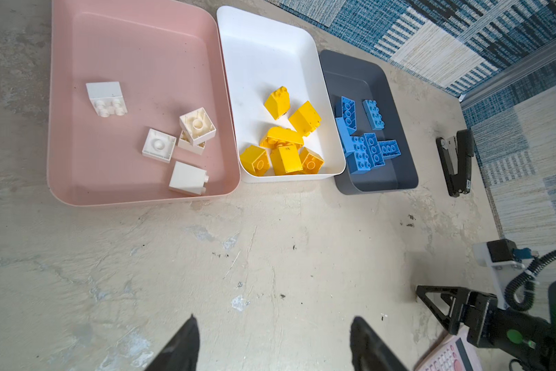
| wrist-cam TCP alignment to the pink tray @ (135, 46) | Left by 18.8 cm, up by 11.3 cm. |
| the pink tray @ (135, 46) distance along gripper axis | 31.7 cm. |
